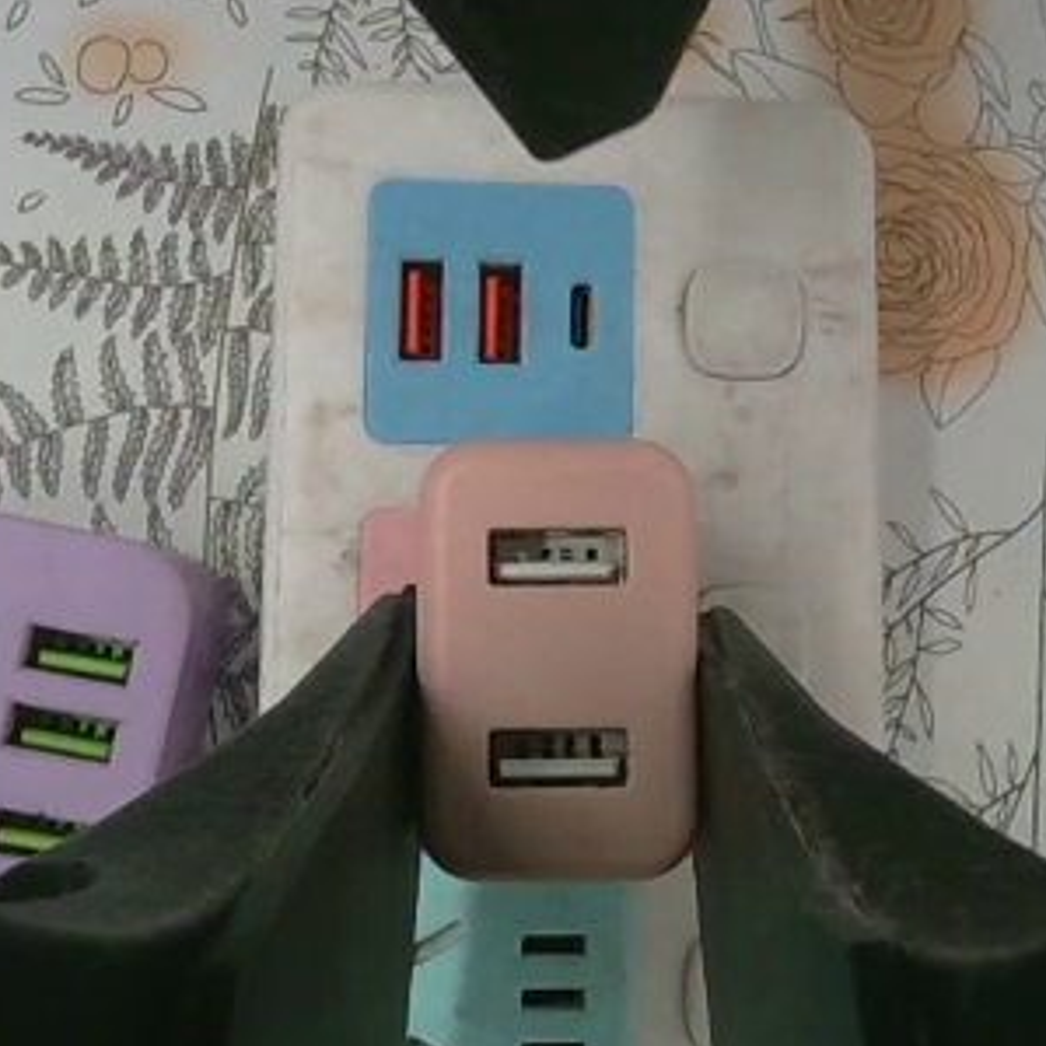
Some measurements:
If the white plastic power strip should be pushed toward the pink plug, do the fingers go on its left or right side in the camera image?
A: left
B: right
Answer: B
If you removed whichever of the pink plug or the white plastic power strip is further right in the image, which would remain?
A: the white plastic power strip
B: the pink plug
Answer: B
